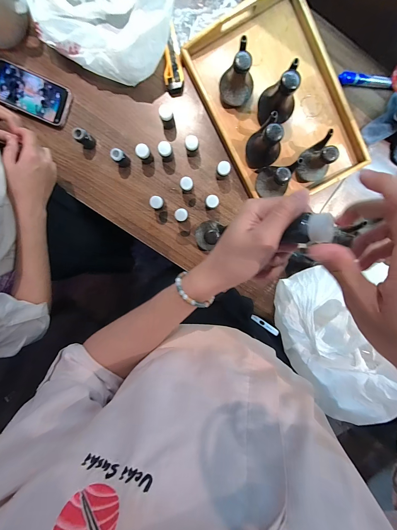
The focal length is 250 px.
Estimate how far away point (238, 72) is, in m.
0.44
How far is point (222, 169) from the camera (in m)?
0.51
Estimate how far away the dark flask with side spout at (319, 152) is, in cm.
49.0
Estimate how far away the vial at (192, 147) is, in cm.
51.7
